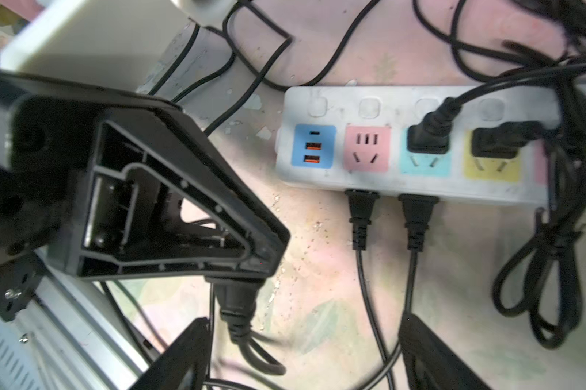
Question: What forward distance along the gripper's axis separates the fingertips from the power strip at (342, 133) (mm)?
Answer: 131 mm

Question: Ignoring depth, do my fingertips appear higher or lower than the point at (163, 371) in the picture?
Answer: higher

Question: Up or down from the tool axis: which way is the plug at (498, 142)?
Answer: up

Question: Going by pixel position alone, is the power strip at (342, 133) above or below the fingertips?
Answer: above

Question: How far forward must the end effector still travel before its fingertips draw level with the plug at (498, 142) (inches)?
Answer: 3.5 in

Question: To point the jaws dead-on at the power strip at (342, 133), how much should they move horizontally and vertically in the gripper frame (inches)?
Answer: right 1.4 in, up 1.3 in

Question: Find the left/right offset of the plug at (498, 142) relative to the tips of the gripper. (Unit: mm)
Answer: right 127 mm

